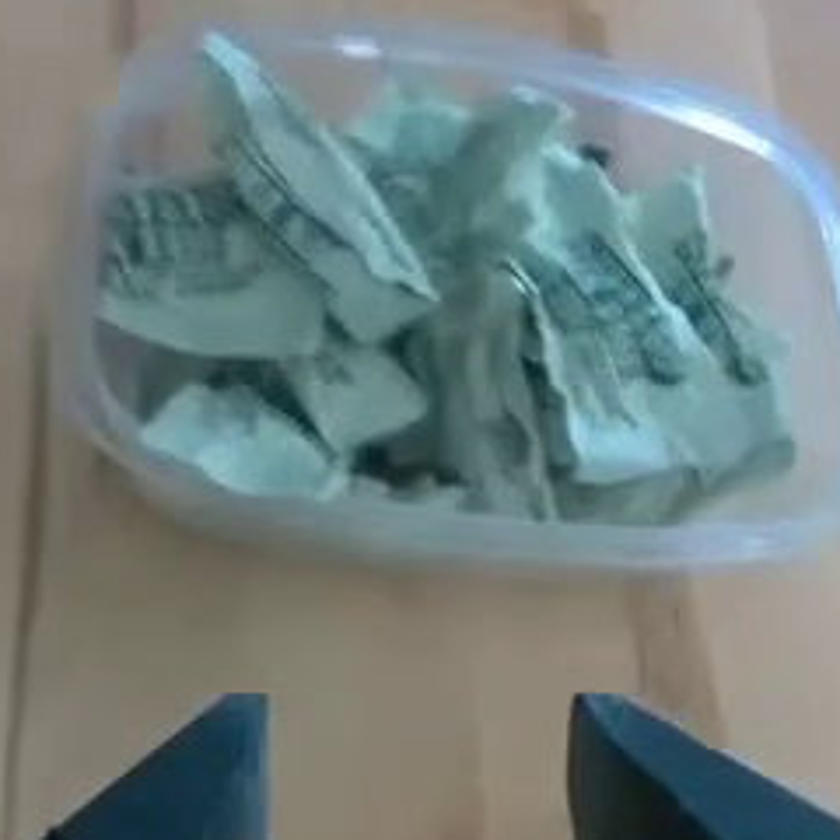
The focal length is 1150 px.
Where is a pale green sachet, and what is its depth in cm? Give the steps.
Pixel: (299, 180)
Opposite edges: (204, 59), (406, 319)
Apparent size = sqrt((406 - 204)^2 + (319 - 59)^2) = 329 px
Actual size: about 5.6 cm
Depth = focal length * actual size / apparent size = 1150 * 5.6 / 329 = 19.6 cm
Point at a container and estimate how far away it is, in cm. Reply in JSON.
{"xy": [666, 124], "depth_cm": 22.3}
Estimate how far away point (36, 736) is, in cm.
20.3
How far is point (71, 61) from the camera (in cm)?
25.0
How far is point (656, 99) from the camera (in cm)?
22.3
